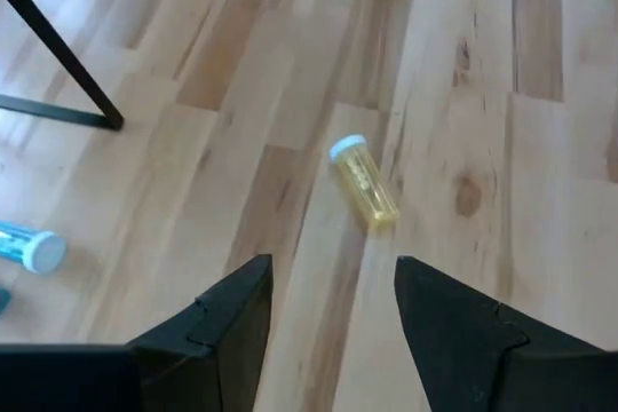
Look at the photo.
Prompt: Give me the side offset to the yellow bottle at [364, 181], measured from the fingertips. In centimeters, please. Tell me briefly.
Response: Maybe 2.9 centimetres to the right.

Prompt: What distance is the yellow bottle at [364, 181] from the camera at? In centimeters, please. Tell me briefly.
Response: Looks like 25.8 centimetres.

